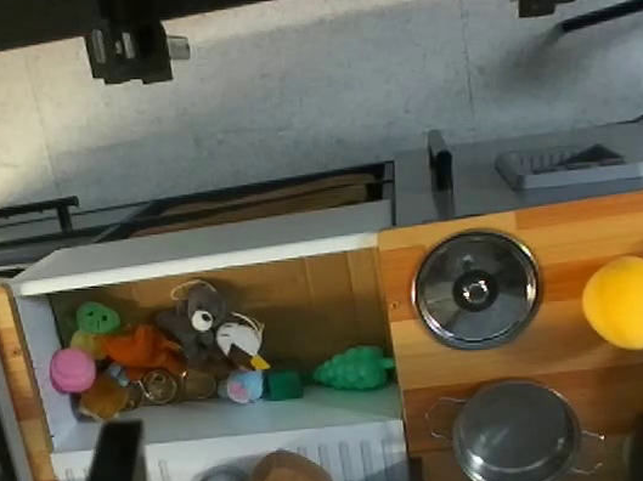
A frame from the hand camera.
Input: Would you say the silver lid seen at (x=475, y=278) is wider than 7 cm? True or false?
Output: True.
